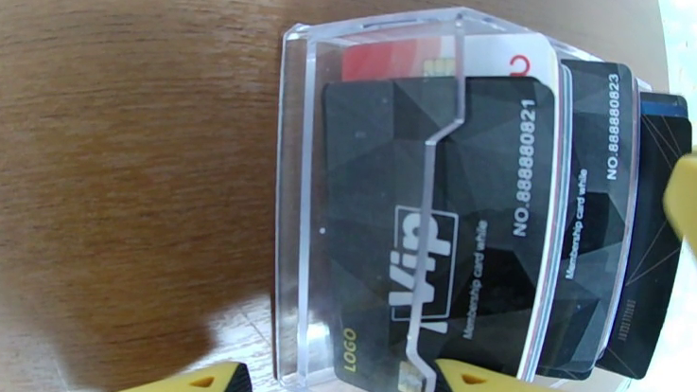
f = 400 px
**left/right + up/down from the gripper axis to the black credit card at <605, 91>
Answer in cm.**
Move 5.6 cm right and 6.8 cm up.

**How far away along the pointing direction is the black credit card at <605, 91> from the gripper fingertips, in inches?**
Close to 0.6 in.

